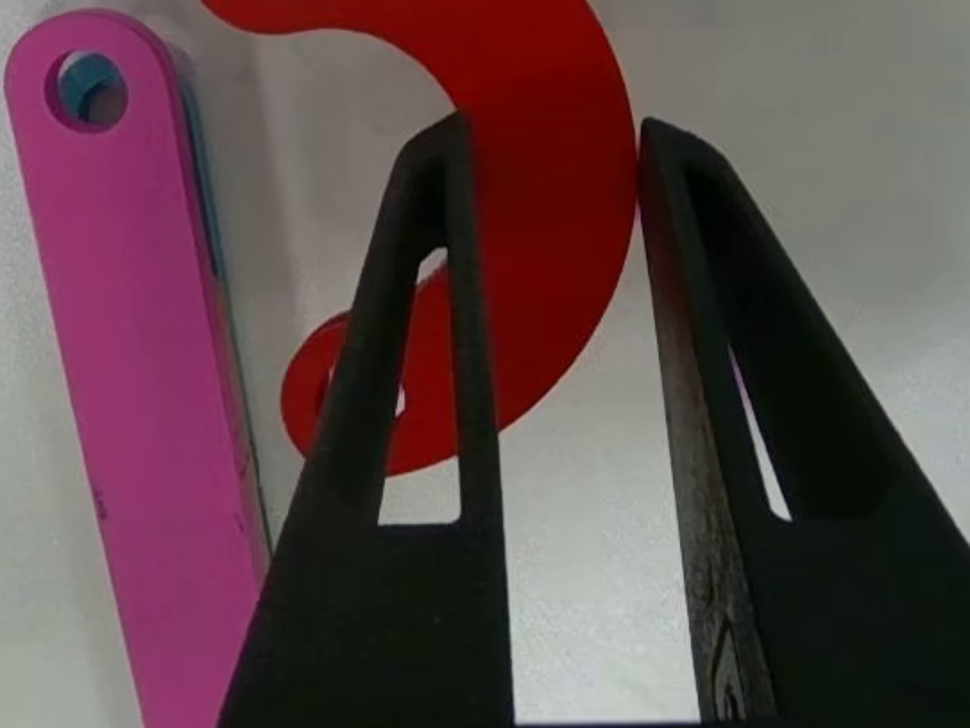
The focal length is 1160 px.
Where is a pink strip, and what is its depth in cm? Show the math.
Position in the image: (110, 176)
Edge pixels: (79, 434), (240, 400)
Size in the image = sqrt((240 - 79)^2 + (434 - 400)^2) = 165 px
Physical size ≈ 2.1 cm
Depth = focal length * physical size / size in the image = 1160 * 2.1 / 165 = 14.8 cm
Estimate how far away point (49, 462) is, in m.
0.16
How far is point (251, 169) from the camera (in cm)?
14.7
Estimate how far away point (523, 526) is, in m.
0.16
